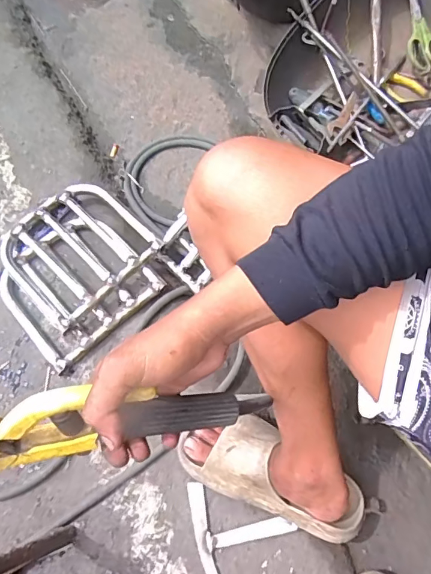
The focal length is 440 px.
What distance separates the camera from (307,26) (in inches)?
31.16

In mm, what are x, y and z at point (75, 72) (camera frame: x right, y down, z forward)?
(-361, -561, 1139)

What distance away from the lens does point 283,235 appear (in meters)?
0.339

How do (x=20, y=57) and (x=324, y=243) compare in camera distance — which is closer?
(x=324, y=243)

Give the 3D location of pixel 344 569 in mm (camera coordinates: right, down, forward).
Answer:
(199, 432, 686)

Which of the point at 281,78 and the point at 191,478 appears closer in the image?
the point at 191,478

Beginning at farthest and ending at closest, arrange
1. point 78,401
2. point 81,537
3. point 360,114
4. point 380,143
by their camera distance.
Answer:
point 360,114 → point 380,143 → point 81,537 → point 78,401

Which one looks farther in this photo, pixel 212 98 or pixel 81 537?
pixel 212 98

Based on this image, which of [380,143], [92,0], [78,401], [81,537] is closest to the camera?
[78,401]

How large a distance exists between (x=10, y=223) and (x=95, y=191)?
0.188 m

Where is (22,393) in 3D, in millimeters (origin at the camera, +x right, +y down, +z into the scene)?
(-331, 182, 780)

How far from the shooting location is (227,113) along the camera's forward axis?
1.070 meters

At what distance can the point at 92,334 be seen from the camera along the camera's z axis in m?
0.791

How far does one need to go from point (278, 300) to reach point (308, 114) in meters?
0.620

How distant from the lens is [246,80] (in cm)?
107.6

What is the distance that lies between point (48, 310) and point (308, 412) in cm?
49.0

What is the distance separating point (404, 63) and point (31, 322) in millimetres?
864

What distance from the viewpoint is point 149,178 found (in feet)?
3.301

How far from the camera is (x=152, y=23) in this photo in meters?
1.186

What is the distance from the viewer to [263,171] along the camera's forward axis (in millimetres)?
399

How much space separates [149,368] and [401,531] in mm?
646

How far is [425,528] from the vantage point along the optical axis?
720 mm

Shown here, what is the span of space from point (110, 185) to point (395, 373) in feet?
2.458
